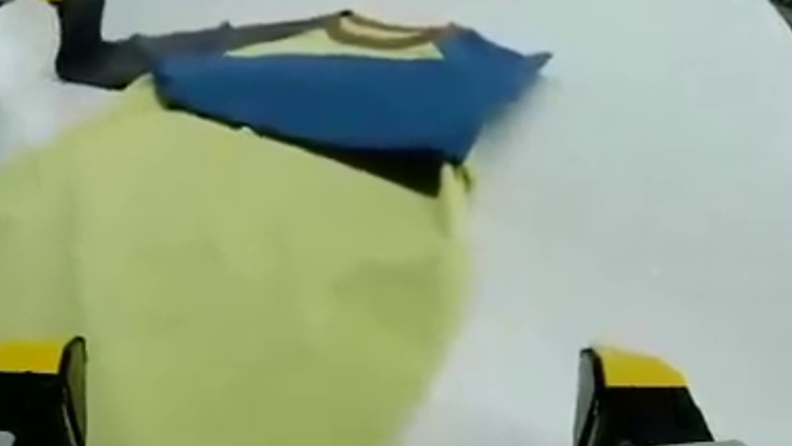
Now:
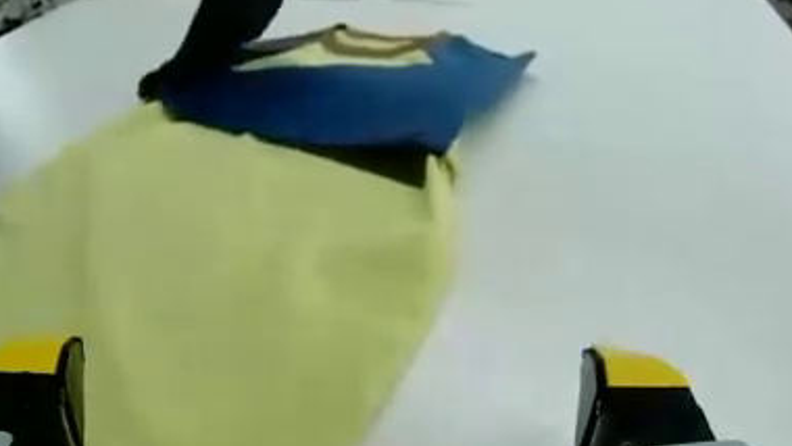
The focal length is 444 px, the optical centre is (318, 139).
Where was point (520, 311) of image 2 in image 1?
[539, 342]
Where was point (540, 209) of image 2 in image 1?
[561, 229]
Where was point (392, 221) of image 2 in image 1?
[405, 233]
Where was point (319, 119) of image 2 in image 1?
[325, 116]
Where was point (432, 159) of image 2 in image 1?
[448, 168]
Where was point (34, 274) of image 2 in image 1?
[19, 276]
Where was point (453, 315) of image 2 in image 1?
[470, 345]
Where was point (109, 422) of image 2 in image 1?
out of view
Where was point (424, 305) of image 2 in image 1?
[440, 333]
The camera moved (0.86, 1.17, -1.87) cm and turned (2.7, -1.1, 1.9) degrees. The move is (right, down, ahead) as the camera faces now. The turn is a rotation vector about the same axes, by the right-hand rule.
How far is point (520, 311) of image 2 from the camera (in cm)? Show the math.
In image 1: (539, 342)
Lens distortion: too large to triangulate
Depth by eye ≈ 15.0 cm
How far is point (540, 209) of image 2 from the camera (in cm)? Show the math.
In image 1: (561, 229)
Lens distortion: too large to triangulate
Depth by eye ≈ 19.1 cm
